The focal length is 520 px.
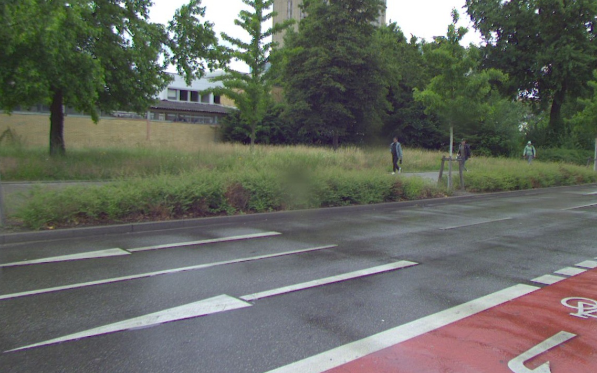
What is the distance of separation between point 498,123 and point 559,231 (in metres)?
29.4

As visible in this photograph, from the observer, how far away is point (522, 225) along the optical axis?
35.7 ft

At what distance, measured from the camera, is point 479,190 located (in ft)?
59.2

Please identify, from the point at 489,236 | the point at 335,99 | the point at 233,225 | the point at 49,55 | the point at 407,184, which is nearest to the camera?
the point at 489,236

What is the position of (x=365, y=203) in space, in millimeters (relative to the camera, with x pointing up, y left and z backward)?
(-413, -1738, -13468)

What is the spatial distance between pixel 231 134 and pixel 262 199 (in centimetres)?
2453

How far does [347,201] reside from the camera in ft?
43.7

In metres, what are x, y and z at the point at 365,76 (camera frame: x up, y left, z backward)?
(5.88, -3.69, -28.62)

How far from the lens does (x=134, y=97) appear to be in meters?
19.0

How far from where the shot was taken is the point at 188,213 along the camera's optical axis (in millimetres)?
10505

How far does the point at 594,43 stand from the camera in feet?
128

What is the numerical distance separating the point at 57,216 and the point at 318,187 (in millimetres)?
5877

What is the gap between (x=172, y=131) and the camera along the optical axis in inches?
1313

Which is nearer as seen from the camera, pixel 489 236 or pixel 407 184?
pixel 489 236

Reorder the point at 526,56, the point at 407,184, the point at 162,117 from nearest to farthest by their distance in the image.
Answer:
the point at 407,184 → the point at 162,117 → the point at 526,56

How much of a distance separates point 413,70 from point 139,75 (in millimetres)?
25307

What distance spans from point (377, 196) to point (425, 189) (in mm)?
2633

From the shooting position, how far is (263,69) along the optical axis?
2464 cm

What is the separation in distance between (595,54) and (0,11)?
1618 inches

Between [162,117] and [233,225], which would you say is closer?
[233,225]

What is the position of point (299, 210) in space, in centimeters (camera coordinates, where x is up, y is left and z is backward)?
(-51, -1, -1184)

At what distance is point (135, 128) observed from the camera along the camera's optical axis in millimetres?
31391

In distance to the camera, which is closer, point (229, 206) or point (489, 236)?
point (489, 236)
